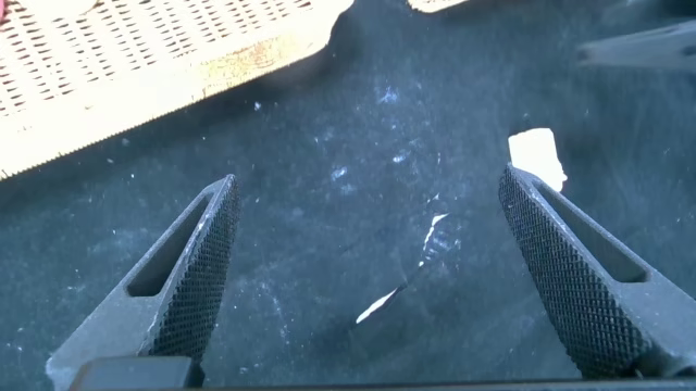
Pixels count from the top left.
Seen from the camera, which is farther off, pixel (197, 39) or pixel (629, 349)? -> pixel (197, 39)
which is nearer, pixel (687, 191) or pixel (86, 167) -> pixel (86, 167)
What's the range from the camera to pixel (405, 244)? Use millimeters. Leave out the unit. -> 316
What's the camera's distance to pixel (642, 183)? Use millimeters. Leave out the unit. -> 432
Work out how far pixel (603, 196) is from the camera's viewpoint. Use millimeters. Leave out the unit. -> 408
From pixel (629, 349), how far is pixel (687, 191)? Use millimeters. Leave out the unit. -> 562
What is the direct line distance between pixel (405, 244) and pixel (603, 196)? Use millimeters. Leave out the unit. -> 270
